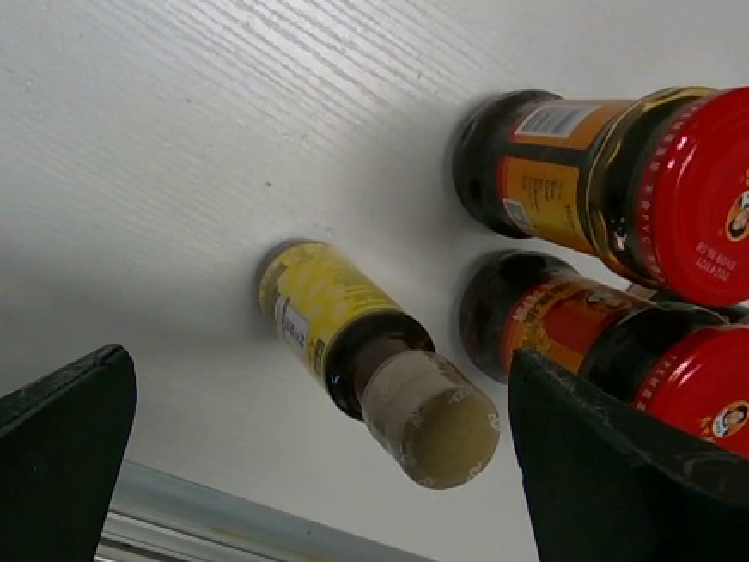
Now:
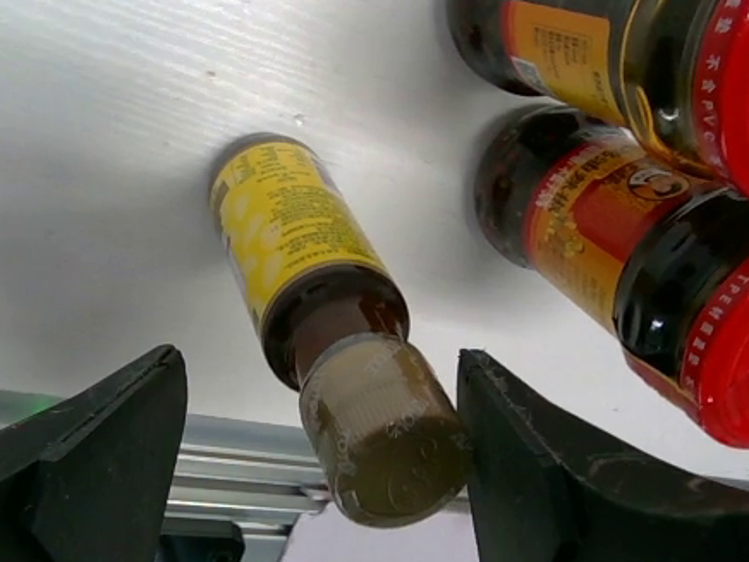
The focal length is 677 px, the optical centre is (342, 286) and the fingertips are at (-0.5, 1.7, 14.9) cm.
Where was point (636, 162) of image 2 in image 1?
[591, 288]
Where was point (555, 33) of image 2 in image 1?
[538, 179]
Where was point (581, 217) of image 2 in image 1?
[549, 325]
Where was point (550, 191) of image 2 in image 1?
[525, 307]
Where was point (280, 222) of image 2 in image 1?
[343, 285]
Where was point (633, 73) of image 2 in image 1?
[594, 203]
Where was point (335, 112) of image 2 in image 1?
[358, 230]
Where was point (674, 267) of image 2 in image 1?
[618, 358]
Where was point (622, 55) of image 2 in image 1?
[588, 190]
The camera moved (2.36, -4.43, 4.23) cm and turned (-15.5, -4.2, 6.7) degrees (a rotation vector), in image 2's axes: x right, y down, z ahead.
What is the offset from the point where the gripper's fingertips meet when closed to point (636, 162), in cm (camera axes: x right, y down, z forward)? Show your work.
Match in image 1: (591, 288)
Lens distortion: small
Corrected for the turn = (591, 288) rotated by (15.5, 4.2, -6.7) degrees = (649, 63)
Shift in y = 63 - 162 = -99 px
Pixels from centre = 63 - 286 = -223 px
Depth = (focal length * move down - pixels from centre * move ahead) / shift = (677 * (-4.43) - (-223) * 4.23) / (-99) = (-2999.11 - (-943.29)) / (-99) = -2055.82 / (-99) = 20.8 cm
Right of the camera = (x - centre x) * depth / focal length = (636 - 342) * 20.8 / 677 = 9.0 cm
Down from the camera = (y - centre y) * depth / focal length = (162 - 286) * 20.8 / 677 = -3.8 cm
From the fingertips = (right, down, depth) - fingertips = (9.0, -3.8, 20.8) - (-0.5, 1.7, 14.9) = (9.5, -5.5, 5.9) cm
Is that point where the fingertips would close? no
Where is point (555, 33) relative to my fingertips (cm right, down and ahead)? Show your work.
Match in image 1: (538, 179)
Lens distortion: small
Corrected for the turn = (538, 179) rotated by (15.5, 4.2, -6.7) degrees = (587, -57)
Shift in y = -57 - 33 = -90 px
Pixels from centre = -57 - 286 = -343 px
Depth = (focal length * move down - pixels from centre * move ahead) / shift = (677 * (-4.43) - (-343) * 4.23) / (-90) = (-2999.11 - (-1450.89)) / (-90) = -1548.22 / (-90) = 17.2 cm
Right of the camera = (x - centre x) * depth / focal length = (555 - 342) * 17.2 / 677 = 5.4 cm
Down from the camera = (y - centre y) * depth / focal length = (33 - 286) * 17.2 / 677 = -6.4 cm
From the fingertips = (right, down, depth) - fingertips = (5.4, -6.4, 17.2) - (-0.5, 1.7, 14.9) = (5.9, -8.1, 2.3) cm
Is that point where the fingertips would close? no
